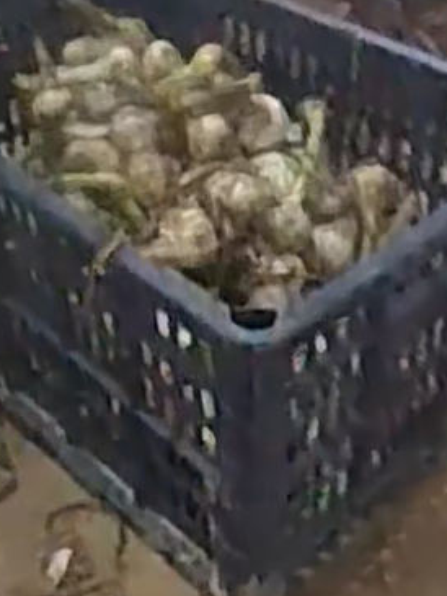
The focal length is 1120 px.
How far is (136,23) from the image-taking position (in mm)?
912

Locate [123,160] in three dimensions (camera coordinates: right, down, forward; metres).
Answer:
(-0.070, -0.095, 0.777)

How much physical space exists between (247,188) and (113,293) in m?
0.121

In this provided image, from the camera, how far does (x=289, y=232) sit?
2.524 feet

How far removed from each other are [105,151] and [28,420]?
20.0 centimetres

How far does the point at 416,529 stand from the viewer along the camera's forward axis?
2.490 ft

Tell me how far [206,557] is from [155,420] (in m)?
0.103

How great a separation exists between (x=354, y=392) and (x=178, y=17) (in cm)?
38.0

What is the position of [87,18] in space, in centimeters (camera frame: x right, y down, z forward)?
(-11.2, -22.9, 90.4)

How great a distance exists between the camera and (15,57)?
91.6 centimetres

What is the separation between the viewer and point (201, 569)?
0.724 meters

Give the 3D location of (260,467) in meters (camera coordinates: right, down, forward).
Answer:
(0.020, 0.095, 0.656)

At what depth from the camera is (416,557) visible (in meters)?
0.745

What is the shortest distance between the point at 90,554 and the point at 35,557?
3.6 cm

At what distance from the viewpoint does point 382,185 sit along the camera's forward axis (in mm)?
804

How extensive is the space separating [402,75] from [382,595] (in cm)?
34.3

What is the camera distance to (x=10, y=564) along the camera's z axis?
737mm

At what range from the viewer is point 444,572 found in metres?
0.741
